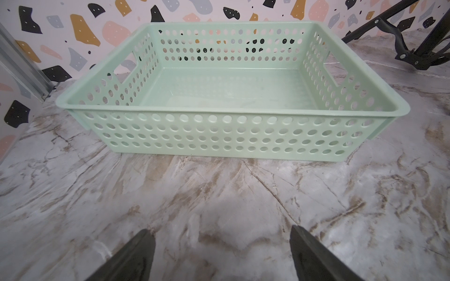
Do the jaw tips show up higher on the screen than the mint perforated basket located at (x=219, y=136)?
no
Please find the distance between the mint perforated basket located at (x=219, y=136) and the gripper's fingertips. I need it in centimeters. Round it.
10 cm
